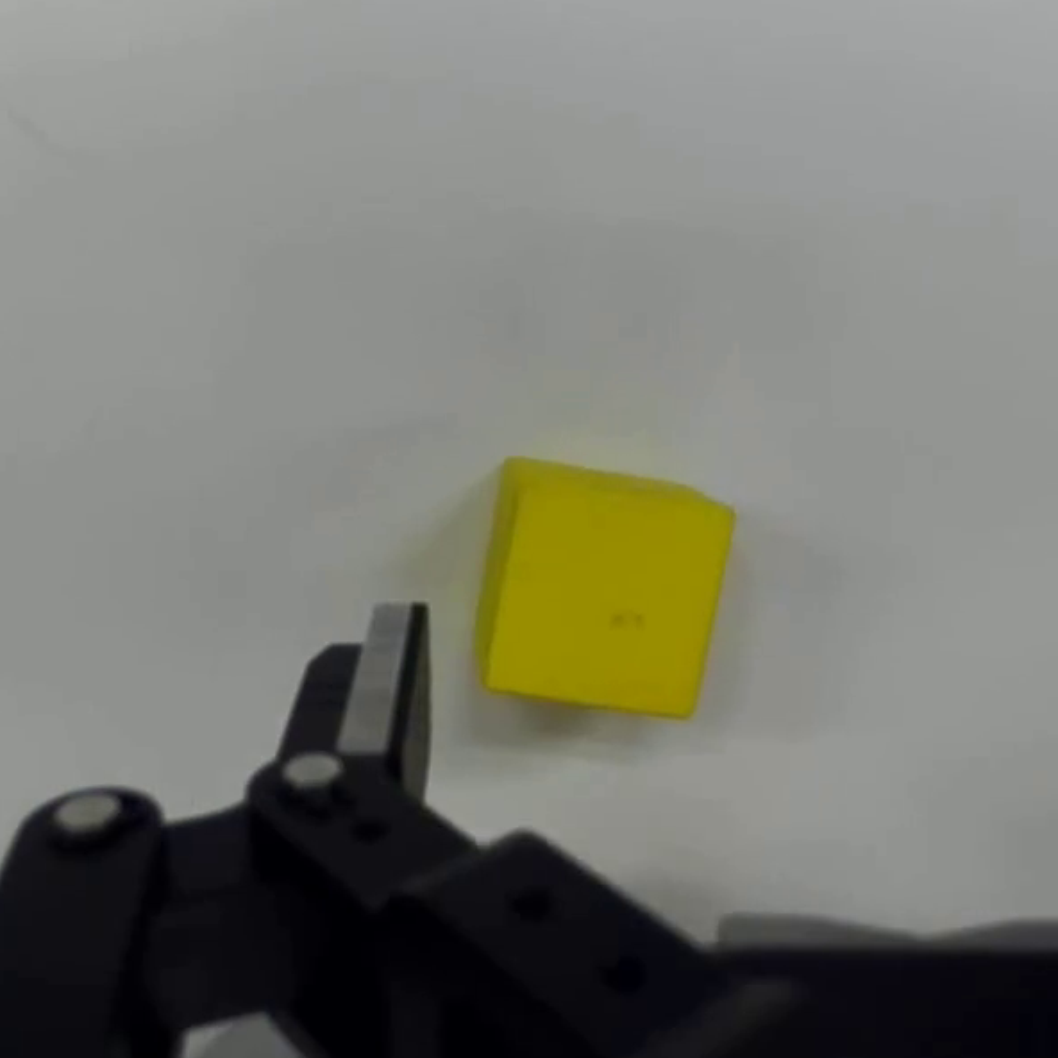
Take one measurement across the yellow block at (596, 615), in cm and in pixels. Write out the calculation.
True size ≈ 5.4 cm
Opposite edges: (580, 709), (621, 475)
Apparent size = sqrt((621 - 580)^2 + (709 - 475)^2) = 238 px
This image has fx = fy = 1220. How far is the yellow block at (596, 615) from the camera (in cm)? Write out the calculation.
Depth = focal length * true size / apparent size = 1220 * 5.4 / 238 = 27.7 cm
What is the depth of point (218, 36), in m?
0.30
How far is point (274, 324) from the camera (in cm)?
30.7
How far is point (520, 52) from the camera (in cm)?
30.3
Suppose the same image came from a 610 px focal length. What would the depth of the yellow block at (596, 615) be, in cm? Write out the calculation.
Depth = focal length * true size / apparent size = 610 * 5.4 / 238 = 13.8 cm
